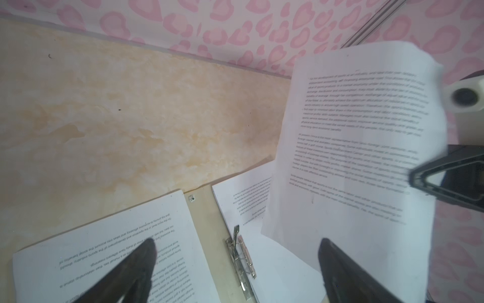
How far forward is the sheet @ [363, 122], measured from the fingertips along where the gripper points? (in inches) ~5.7 inches
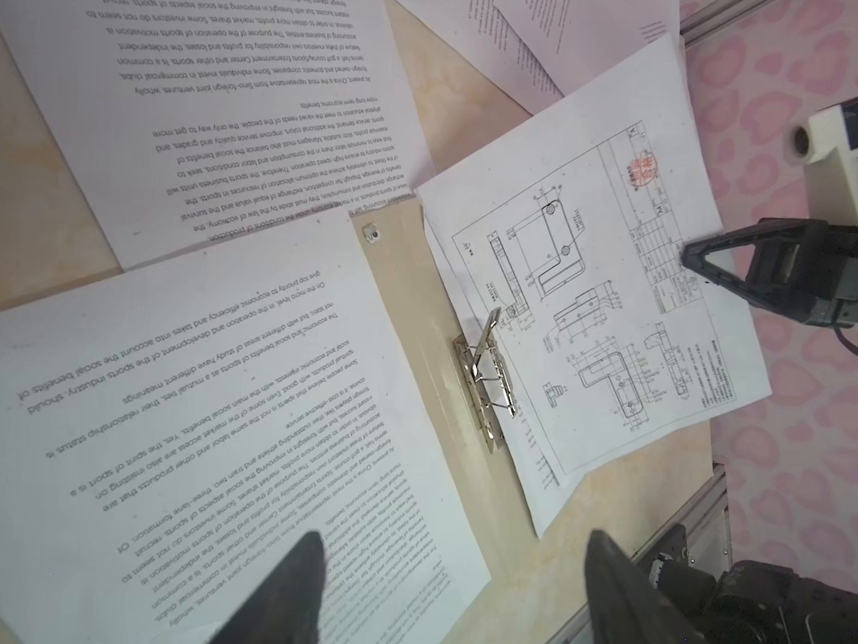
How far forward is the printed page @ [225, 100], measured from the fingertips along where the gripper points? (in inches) ~7.3 inches
